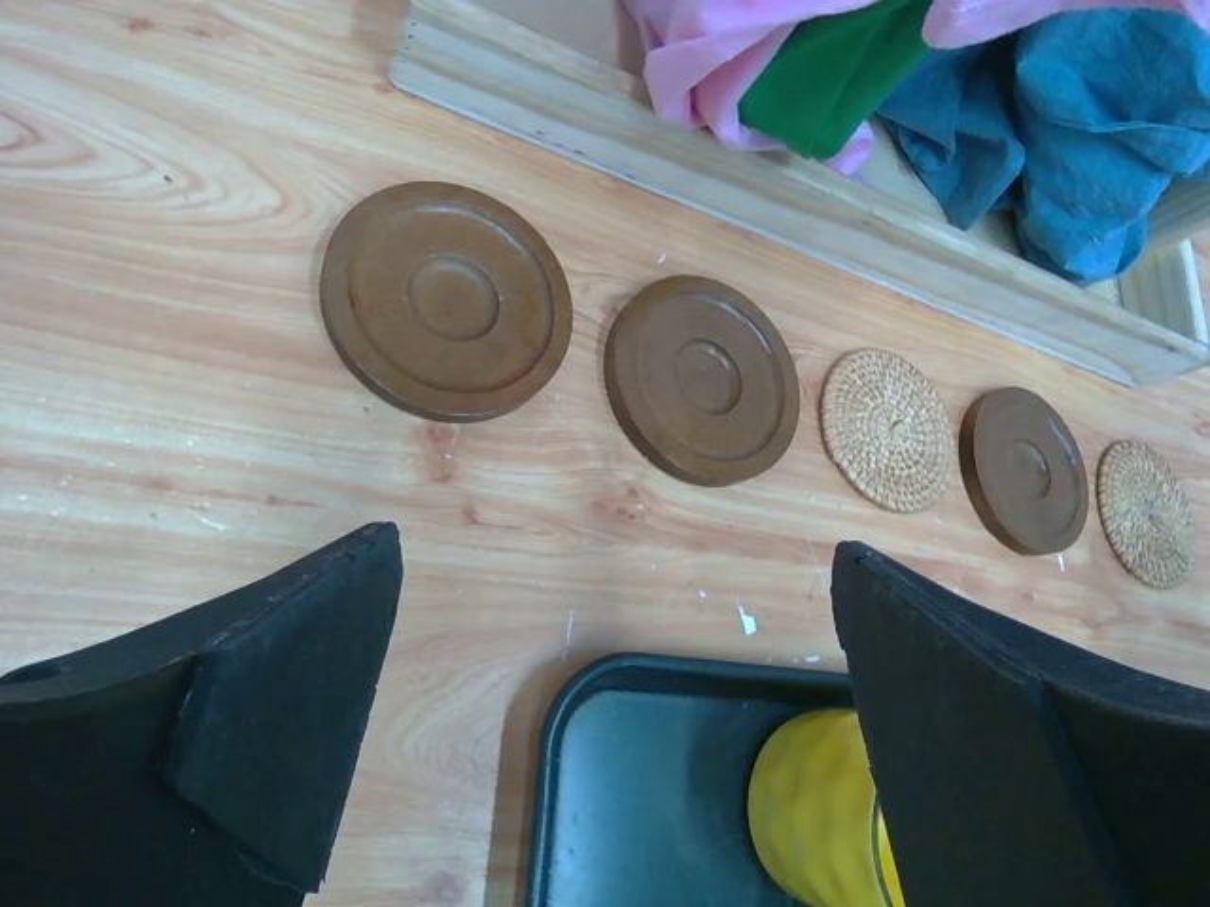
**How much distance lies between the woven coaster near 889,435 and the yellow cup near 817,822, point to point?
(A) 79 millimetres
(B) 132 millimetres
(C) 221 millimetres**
C

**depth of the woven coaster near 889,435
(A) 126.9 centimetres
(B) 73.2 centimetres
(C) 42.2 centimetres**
C

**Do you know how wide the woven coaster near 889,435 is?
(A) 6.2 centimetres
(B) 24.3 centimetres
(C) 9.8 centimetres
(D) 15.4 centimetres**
C

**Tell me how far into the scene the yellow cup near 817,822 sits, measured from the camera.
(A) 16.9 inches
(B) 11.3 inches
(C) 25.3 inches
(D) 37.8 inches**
B

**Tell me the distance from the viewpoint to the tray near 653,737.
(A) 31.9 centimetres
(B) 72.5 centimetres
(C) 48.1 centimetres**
A

